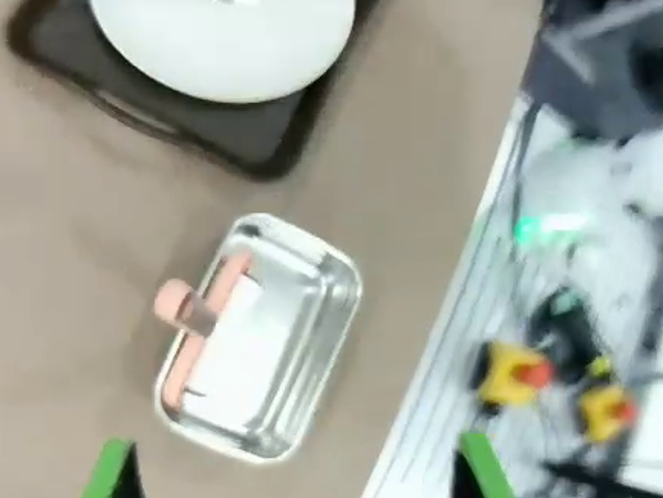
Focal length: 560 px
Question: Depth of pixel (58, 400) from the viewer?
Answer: Seen from the camera, pixel (58, 400) lies at a depth of 40.8 cm.

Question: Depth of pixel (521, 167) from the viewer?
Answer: Seen from the camera, pixel (521, 167) lies at a depth of 82.1 cm.

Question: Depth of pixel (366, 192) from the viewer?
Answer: Seen from the camera, pixel (366, 192) lies at a depth of 54.2 cm.

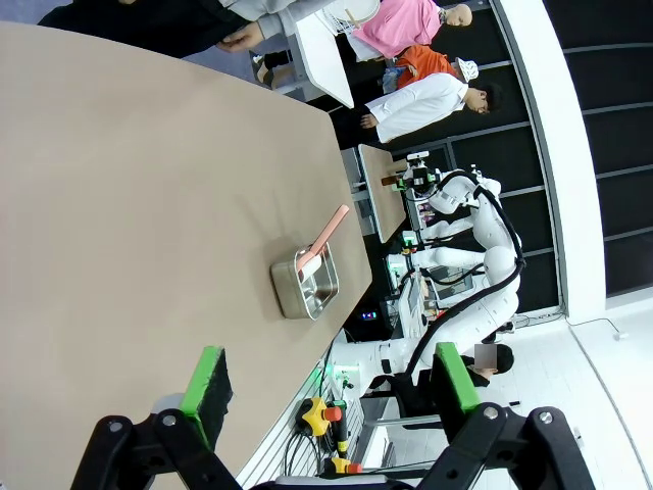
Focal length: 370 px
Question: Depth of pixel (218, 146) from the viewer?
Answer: Seen from the camera, pixel (218, 146) lies at a depth of 56.1 cm.

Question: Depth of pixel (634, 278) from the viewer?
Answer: Seen from the camera, pixel (634, 278) lies at a depth of 368.7 cm.

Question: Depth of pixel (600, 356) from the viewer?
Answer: Seen from the camera, pixel (600, 356) lies at a depth of 305.9 cm.

